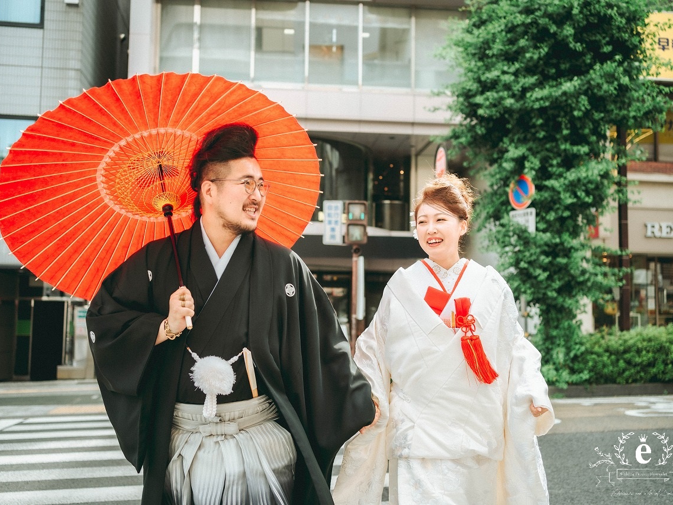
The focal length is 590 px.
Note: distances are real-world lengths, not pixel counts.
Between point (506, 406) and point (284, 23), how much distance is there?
45.5 feet

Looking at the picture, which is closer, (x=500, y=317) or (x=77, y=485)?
(x=500, y=317)

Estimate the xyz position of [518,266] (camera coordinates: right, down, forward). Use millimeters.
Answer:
(3262, 254, 10661)

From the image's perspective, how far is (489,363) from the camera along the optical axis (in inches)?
107

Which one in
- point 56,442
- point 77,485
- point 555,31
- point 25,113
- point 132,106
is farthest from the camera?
point 25,113

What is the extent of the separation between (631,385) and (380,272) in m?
7.65

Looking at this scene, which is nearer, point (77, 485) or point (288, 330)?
point (288, 330)

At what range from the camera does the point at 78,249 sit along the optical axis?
2.30 metres

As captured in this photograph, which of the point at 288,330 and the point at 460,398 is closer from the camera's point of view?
the point at 288,330

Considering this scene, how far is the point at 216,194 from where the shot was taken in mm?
2139

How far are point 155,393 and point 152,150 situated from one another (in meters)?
0.91

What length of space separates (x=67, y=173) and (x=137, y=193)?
0.87ft

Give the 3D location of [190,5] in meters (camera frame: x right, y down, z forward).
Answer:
(-3.66, -6.17, 14.74)

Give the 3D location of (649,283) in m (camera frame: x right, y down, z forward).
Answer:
(8.09, 0.81, 15.47)

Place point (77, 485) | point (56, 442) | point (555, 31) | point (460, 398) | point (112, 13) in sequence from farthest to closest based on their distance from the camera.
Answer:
point (112, 13) → point (555, 31) → point (56, 442) → point (77, 485) → point (460, 398)

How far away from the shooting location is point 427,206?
113 inches

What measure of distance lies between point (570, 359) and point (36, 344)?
486 inches

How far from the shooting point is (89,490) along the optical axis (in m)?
4.93

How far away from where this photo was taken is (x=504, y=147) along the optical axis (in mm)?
10939

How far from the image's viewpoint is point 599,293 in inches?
424

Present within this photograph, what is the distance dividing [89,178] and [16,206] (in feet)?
0.90

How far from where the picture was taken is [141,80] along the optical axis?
210 centimetres

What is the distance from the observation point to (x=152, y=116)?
2.17 meters
